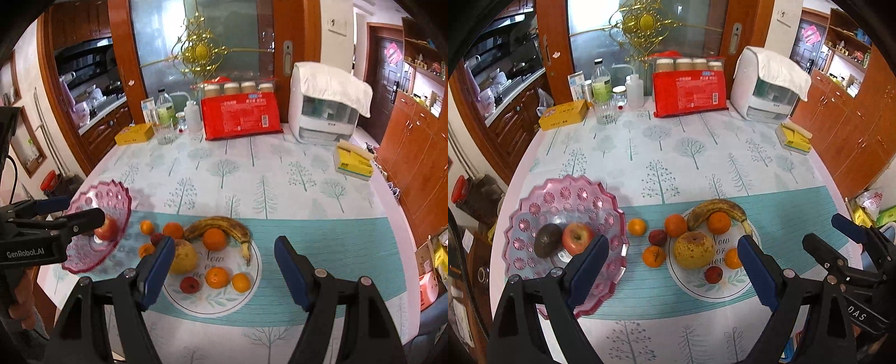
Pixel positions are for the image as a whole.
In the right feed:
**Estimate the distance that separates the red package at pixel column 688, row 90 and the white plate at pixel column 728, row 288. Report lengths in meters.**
0.564m

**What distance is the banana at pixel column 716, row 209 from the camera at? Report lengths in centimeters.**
34.0cm

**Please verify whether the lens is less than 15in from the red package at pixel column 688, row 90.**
No

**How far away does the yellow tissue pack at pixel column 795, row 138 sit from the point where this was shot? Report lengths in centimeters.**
48.6cm

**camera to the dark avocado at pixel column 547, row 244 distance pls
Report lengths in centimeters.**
24.6cm

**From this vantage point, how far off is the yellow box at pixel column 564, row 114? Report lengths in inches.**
19.1in

